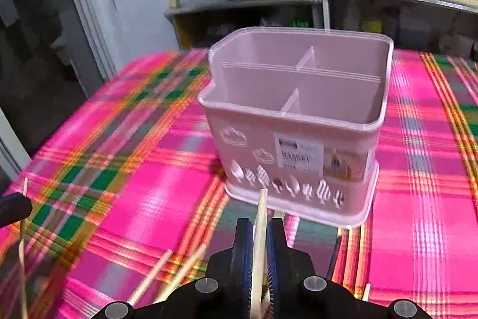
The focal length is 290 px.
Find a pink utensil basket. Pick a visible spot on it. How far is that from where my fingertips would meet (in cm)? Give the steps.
Where the fingertips would meet: at (259, 235), depth ≈ 12.9 cm
Pink utensil basket: at (293, 103), depth ≈ 23.1 cm
Forward = object depth - fingertip depth = 23.1 - 12.9 = 10.2 cm
Right of the fingertips ≈ 2.9 cm
Down from the fingertips ≈ -7.8 cm
Straight-line distance = √(forward² + right² + down²) = √(10.2² + 2.9² + (-7.8)²) = 13.2 cm
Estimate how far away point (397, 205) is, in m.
0.253
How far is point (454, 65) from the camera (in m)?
0.447
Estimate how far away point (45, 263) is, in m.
0.253
